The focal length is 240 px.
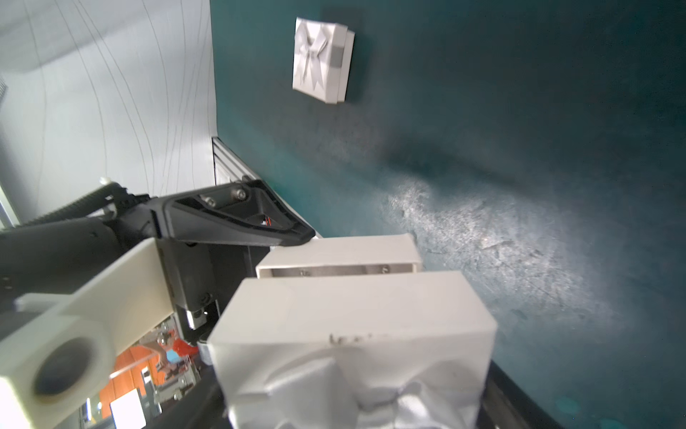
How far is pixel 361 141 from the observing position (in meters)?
0.304

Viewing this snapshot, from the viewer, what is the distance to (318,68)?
0.279 m

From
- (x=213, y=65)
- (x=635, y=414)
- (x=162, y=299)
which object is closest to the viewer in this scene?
(x=162, y=299)

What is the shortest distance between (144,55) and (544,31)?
69.7 centimetres

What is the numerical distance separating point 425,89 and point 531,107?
0.298 feet

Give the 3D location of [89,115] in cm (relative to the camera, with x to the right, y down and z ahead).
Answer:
(-54.4, -18.2, 50.1)

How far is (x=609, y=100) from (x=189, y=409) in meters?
0.257

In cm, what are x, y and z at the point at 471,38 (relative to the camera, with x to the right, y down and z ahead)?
(10.1, -13.3, 20.0)

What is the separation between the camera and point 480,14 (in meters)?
0.193

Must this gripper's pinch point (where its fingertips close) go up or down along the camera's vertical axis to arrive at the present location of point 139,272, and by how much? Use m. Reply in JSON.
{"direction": "up", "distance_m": 0.018}

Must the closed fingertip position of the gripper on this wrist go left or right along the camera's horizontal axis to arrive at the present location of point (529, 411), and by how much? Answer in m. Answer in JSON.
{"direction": "right", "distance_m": 0.043}

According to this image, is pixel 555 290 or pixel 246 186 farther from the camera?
pixel 555 290

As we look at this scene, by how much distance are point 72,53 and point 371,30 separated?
0.584 m

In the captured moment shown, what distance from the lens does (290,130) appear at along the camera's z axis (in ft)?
1.334

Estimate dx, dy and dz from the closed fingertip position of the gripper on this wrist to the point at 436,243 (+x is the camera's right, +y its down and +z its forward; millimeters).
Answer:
(92, -17, 162)

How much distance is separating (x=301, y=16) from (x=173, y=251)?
0.341 m

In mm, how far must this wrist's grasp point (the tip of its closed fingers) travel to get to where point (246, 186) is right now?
118

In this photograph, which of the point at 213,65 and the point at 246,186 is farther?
the point at 213,65

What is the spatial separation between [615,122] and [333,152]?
0.891 feet

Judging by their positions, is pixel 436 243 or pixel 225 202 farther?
pixel 436 243

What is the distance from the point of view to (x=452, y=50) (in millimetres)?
212

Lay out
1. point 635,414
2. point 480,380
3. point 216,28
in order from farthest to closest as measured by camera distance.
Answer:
1. point 216,28
2. point 635,414
3. point 480,380

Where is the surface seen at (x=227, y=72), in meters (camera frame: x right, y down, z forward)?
(-0.273, -0.284, 0.535)

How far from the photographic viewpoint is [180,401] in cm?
7.1

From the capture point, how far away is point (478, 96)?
205mm

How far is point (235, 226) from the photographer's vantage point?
136 mm

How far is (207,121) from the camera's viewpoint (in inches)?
25.41
